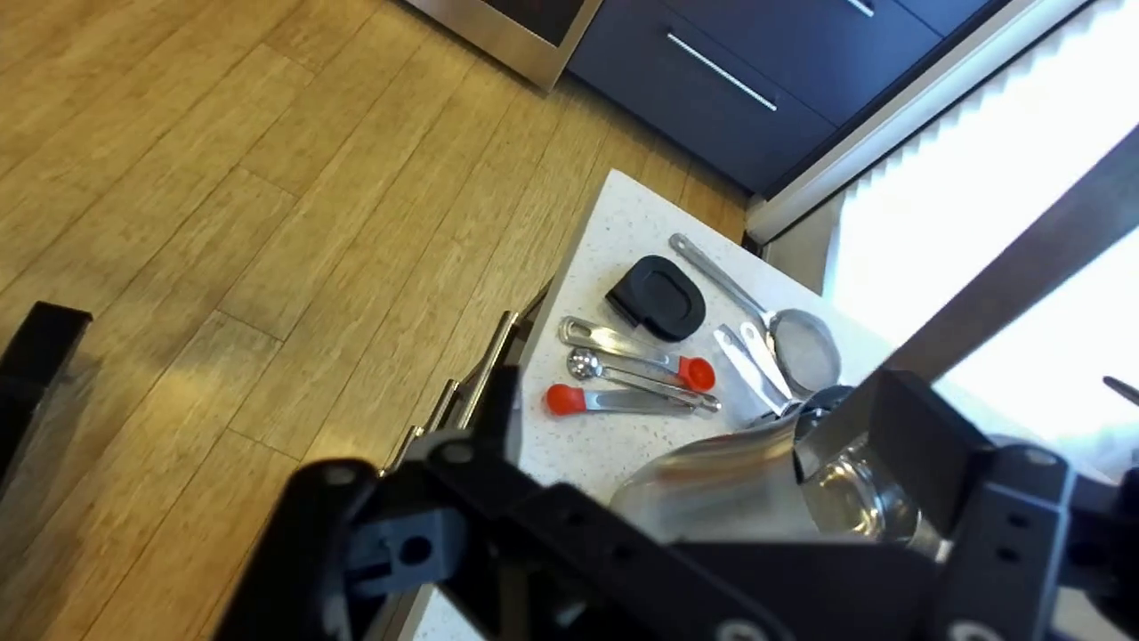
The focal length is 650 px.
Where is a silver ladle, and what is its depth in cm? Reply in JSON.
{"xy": [587, 368], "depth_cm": 41.2}
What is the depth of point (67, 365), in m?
0.97
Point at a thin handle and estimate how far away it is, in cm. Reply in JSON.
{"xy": [670, 34], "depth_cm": 158.4}
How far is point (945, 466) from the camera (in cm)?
13.0
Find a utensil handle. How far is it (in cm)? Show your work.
Location: (690, 252)
Edge pixels: (672, 236), (765, 320)
Size in pixels = sqrt((765 - 672)^2 + (320 - 236)^2) = 125 px
Actual size ≈ 9.7 cm
Depth = focal length * actual size / size in pixels = 650 * 9.7 / 125 = 50.4 cm
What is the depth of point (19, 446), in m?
0.89
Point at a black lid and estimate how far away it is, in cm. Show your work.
Location: (654, 296)
Edge pixels: (628, 270), (691, 333)
Size in pixels = sqrt((691 - 628)^2 + (333 - 270)^2) = 89 px
Actual size ≈ 6.2 cm
Depth = focal length * actual size / size in pixels = 650 * 6.2 / 89 = 45.3 cm
